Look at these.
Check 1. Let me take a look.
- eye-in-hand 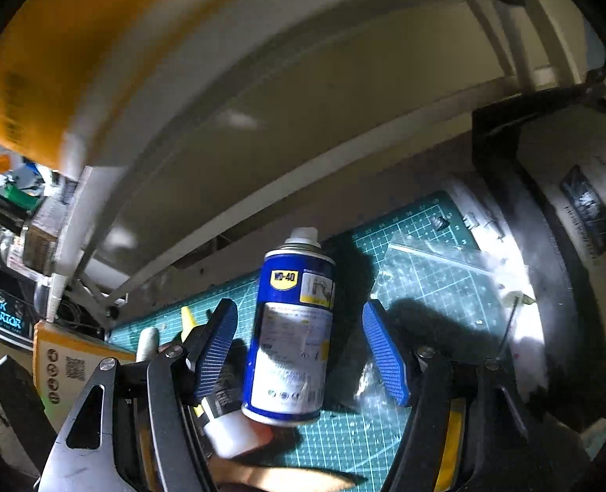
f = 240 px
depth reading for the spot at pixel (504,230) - 9.7 centimetres
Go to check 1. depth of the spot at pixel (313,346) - 9.9 centimetres
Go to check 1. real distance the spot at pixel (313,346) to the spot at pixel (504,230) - 11.6 centimetres
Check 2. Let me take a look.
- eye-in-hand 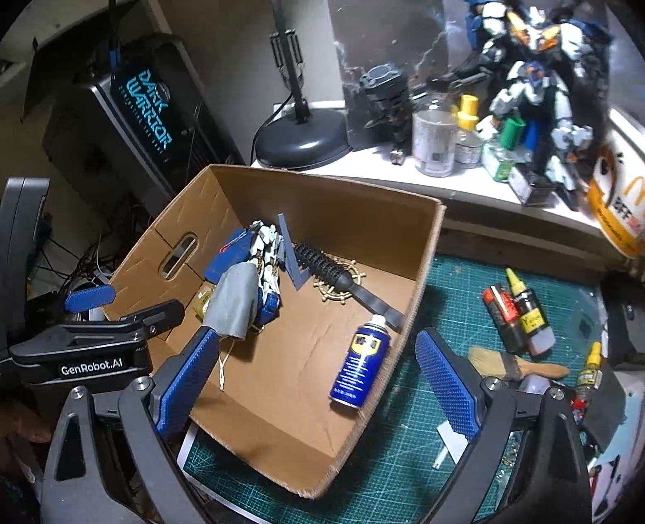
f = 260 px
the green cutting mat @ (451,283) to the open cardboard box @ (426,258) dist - 18.2 centimetres
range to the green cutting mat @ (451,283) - 34.1 centimetres
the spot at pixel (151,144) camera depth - 27.4 centimetres
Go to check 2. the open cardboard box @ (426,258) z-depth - 19.6 centimetres
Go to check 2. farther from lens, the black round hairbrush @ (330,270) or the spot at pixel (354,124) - the black round hairbrush @ (330,270)
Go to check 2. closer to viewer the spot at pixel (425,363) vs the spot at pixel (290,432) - the spot at pixel (425,363)
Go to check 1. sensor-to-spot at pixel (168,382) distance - 5.6 centimetres
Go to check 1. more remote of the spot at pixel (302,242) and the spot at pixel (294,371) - the spot at pixel (302,242)
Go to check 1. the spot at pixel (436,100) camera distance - 12.1 centimetres
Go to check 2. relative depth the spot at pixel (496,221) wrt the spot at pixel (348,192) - 5.9 centimetres
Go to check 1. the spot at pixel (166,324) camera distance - 22.9 centimetres
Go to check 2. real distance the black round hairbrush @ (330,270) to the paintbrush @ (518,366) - 29.1 centimetres
